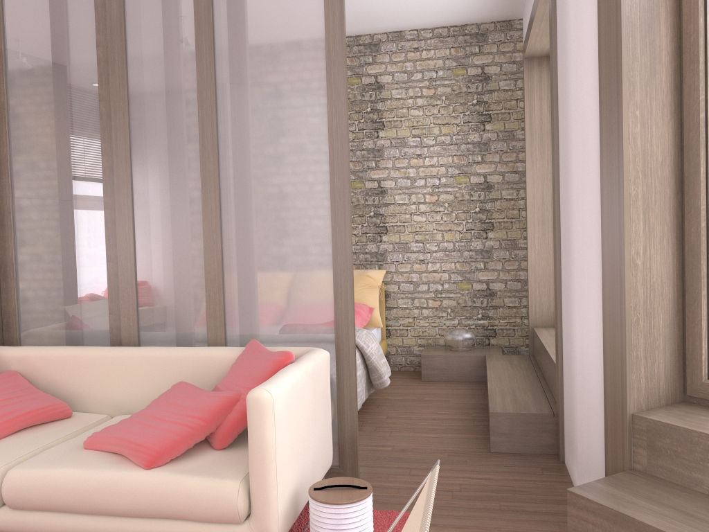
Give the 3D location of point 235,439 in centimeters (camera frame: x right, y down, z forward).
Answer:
(-50, 73, 260)

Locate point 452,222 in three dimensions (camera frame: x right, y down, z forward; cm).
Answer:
(92, -41, 579)

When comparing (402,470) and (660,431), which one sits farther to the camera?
(402,470)

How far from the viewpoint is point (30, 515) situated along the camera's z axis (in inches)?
91.8

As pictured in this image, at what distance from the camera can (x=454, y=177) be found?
5.77 metres

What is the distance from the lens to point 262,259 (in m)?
3.20

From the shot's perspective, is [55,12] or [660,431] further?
[55,12]

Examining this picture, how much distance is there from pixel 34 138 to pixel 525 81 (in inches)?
148

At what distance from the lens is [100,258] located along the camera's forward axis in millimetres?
3492

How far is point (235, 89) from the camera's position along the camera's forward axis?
3193 mm

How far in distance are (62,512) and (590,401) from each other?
227 centimetres

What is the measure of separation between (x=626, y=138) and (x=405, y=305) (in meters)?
3.50

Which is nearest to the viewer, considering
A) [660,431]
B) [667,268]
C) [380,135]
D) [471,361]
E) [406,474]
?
[660,431]

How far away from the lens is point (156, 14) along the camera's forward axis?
3.31 metres

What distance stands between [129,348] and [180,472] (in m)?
1.08

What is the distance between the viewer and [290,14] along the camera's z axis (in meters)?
3.12

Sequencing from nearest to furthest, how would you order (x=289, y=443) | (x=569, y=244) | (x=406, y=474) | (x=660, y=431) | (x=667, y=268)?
(x=289, y=443), (x=660, y=431), (x=667, y=268), (x=569, y=244), (x=406, y=474)

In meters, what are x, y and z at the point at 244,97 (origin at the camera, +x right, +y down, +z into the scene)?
(-0.57, -0.87, 3.18)

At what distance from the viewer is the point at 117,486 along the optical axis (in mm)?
2229

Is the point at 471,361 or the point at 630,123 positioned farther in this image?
the point at 471,361

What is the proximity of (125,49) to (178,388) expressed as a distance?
6.20 ft

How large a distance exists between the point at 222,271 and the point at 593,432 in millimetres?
1987

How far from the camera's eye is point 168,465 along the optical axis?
230 centimetres
